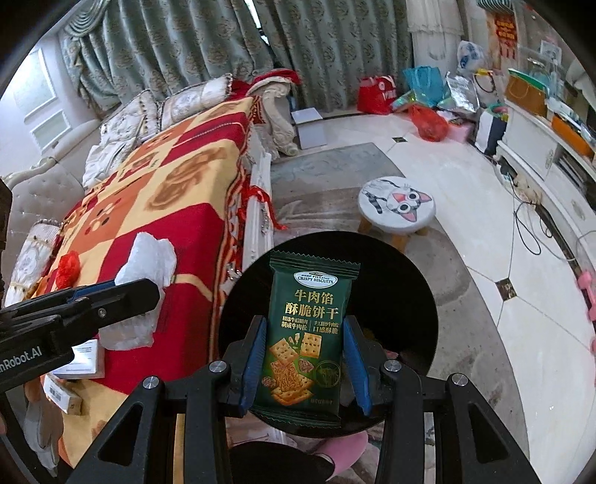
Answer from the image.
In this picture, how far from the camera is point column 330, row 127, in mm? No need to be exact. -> I'd say 1504 millimeters.
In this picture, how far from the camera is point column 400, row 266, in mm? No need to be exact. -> I'd say 215 millimeters.
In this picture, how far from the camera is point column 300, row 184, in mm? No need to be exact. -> I'd say 1104 millimeters.
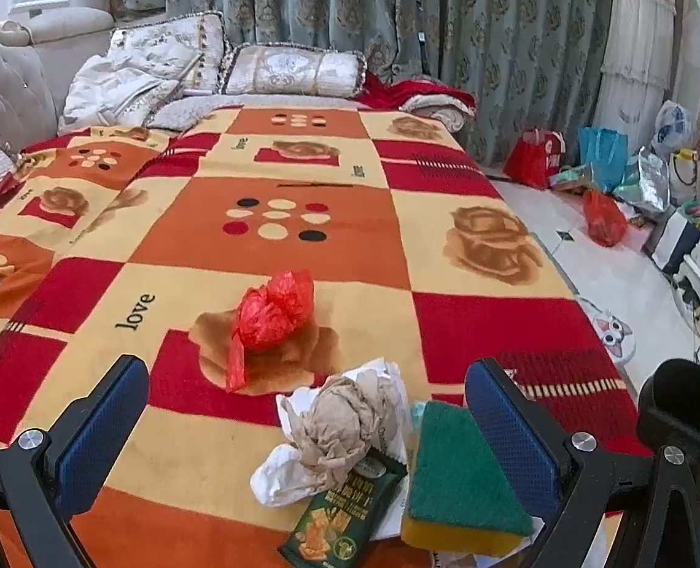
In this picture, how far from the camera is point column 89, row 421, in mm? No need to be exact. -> I'd say 69 millimeters.
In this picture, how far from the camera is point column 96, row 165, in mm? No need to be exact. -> I'd say 819 millimeters.
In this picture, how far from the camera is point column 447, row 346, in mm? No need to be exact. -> I'd say 352 millimeters.
